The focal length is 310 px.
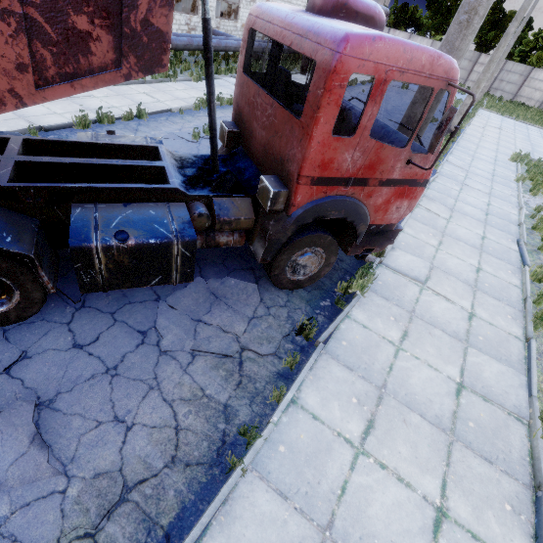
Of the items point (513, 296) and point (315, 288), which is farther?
point (513, 296)

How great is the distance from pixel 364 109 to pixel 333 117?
395mm

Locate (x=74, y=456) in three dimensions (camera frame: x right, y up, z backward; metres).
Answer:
(-2.03, -1.90, -3.09)

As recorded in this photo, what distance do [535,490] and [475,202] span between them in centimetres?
965

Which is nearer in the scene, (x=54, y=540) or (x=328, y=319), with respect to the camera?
(x=54, y=540)

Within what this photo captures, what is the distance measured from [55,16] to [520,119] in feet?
124

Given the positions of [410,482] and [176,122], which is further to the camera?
[176,122]

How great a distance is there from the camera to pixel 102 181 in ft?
14.3

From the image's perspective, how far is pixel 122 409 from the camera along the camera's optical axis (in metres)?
3.54

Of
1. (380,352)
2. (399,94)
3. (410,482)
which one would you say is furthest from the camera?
(399,94)

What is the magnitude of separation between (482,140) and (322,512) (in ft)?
74.5

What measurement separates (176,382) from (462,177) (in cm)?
1378

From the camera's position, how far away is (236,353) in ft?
14.6

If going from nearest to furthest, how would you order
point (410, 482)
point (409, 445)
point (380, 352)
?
point (410, 482) < point (409, 445) < point (380, 352)

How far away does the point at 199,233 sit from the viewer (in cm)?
451

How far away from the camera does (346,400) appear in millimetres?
4343

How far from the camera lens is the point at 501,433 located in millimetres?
4560

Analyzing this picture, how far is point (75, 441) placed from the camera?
3189 mm

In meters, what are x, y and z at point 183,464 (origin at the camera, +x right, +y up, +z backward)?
(-0.95, -2.07, -3.29)

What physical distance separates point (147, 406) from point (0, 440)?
1382 mm

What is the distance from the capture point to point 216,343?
14.6 feet

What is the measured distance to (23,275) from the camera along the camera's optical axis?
3478 mm

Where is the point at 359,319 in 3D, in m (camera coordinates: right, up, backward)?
(1.53, -0.85, -5.59)
